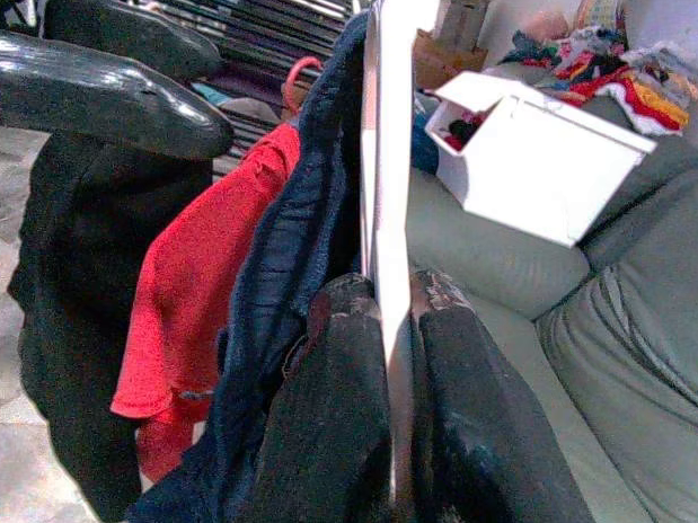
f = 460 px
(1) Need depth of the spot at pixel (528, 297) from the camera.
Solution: about 949 mm
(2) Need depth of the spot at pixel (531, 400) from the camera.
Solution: about 64 mm
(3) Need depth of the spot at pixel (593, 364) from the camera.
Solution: about 782 mm
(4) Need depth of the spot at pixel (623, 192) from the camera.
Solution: about 982 mm
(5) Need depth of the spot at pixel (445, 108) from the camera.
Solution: about 1134 mm
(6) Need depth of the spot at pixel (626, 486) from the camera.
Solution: about 665 mm
